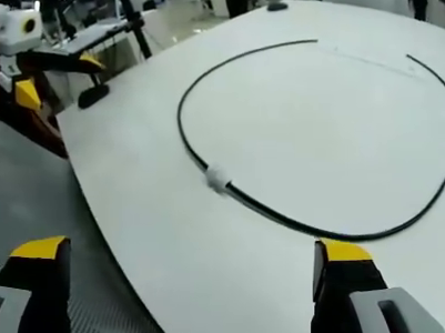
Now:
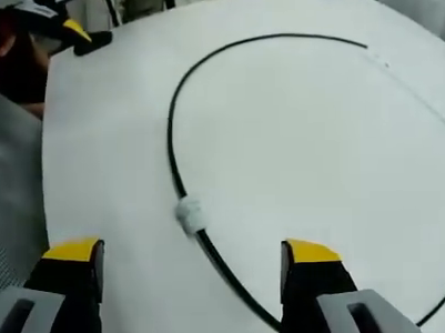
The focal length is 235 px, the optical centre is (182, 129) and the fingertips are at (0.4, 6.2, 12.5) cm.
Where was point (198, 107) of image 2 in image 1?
[198, 116]
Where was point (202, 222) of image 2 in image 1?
[227, 177]
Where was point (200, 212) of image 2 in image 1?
[223, 170]
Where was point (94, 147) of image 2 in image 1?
[125, 163]
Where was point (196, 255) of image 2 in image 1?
[230, 204]
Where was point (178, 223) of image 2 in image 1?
[210, 188]
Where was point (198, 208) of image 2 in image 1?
[220, 168]
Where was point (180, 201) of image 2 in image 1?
[205, 172]
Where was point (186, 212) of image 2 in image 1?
[214, 174]
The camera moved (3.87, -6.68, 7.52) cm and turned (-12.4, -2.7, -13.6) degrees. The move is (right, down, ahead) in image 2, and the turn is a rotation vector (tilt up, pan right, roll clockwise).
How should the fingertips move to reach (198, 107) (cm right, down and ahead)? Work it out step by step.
Same point in image 1: (198, 116)
Lens distortion: small
With the camera's turn undone = (198, 116) rotated by (12.4, 2.7, 13.6) degrees = (219, 70)
Disparity in y = 70 - 107 = -37 px
Pixels from centre = 70 - 129 = -59 px
Depth = (focal length · move down - pixels from centre · move ahead) / disparity = (235 · (-6.68) - (-59) · 7.52) / (-37) = (-1569.8 - (-443.68)) / (-37) = -1126.12 / (-37) = 30.4 cm
Right of the camera = (x - centre x) · depth / focal length = (198 - 182) · 30.4 / 235 = 2.1 cm
Down from the camera = (y - centre y) · depth / focal length = (107 - 129) · 30.4 / 235 = -2.8 cm
Offset = (right, down, depth) - fingertips = (2.1, -2.8, 30.4) - (0.4, 6.2, 12.5) = (1.7, -9.0, 17.9) cm
Would the fingertips close on that exact spot? no
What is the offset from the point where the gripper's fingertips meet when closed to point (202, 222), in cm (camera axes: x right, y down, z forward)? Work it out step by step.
Same point in image 1: (227, 177)
Lens distortion: small
With the camera's turn undone = (227, 177) rotated by (12.4, 2.7, 13.6) degrees = (231, 136)
Disparity in y = 136 - 222 = -86 px
Pixels from centre = 136 - 129 = 7 px
Depth = (focal length · move down - pixels from centre · move ahead) / disparity = (235 · (-6.68) - 7 · 7.52) / (-86) = (-1569.8 - 52.64) / (-86) = -1622.44 / (-86) = 18.9 cm
Right of the camera ≈ 1.7 cm
Down from the camera ≈ 7.9 cm
Offset = (right, down, depth) - fingertips = (1.7, 7.9, 18.9) - (0.4, 6.2, 12.5) = (1.3, 1.7, 6.4) cm
Would the fingertips close on that exact spot? no
